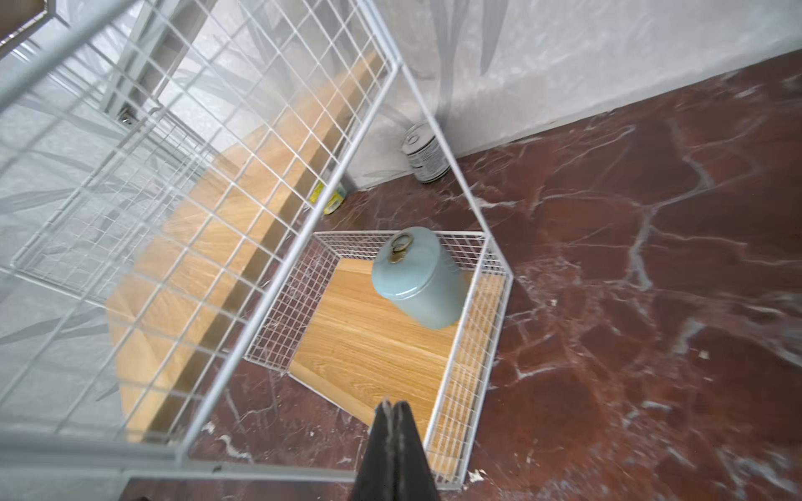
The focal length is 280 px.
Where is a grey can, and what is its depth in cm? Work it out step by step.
Pixel: (424, 151)
Endpoints: (410, 127), (436, 179)
Apparent size = √((436 - 410)² + (179 - 127)²) = 58 px
Physical size ≈ 9.6 cm
Depth = focal length · physical size / apparent size = 280 · 9.6 / 58 = 46.3 cm
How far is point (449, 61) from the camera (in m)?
0.392
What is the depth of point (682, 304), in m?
0.226
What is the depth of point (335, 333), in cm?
41.9
